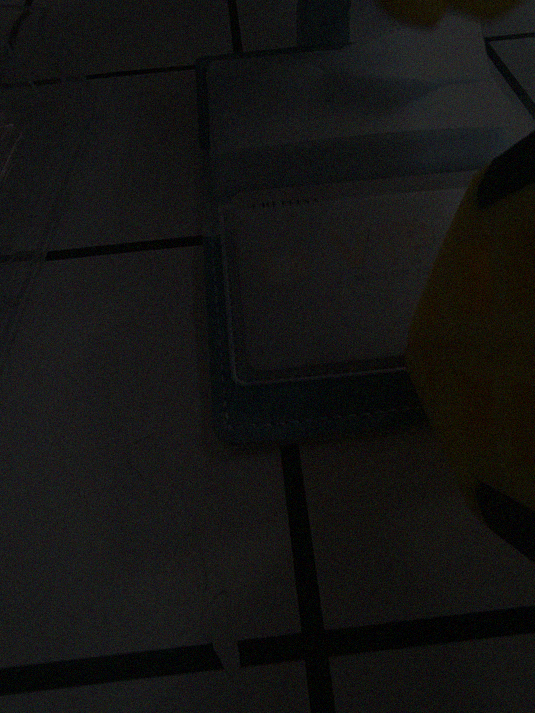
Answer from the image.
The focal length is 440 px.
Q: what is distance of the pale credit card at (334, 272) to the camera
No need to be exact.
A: Its depth is about 106 millimeters.
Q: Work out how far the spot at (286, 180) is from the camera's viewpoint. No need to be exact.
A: It's roughly 125 millimeters from the lens.
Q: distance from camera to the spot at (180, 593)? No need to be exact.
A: Roughly 79 millimeters from the viewpoint.
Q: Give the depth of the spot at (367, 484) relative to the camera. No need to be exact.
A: About 88 millimeters from the camera.
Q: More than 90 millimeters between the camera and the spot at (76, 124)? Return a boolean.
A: True
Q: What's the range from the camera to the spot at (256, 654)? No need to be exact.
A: Somewhere near 74 millimeters.
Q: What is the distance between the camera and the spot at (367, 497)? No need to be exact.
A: The spot at (367, 497) sits about 87 millimeters away.
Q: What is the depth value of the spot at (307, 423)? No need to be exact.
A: It's roughly 92 millimeters from the lens.
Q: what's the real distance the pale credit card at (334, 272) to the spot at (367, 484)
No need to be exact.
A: Looks like 50 millimeters.
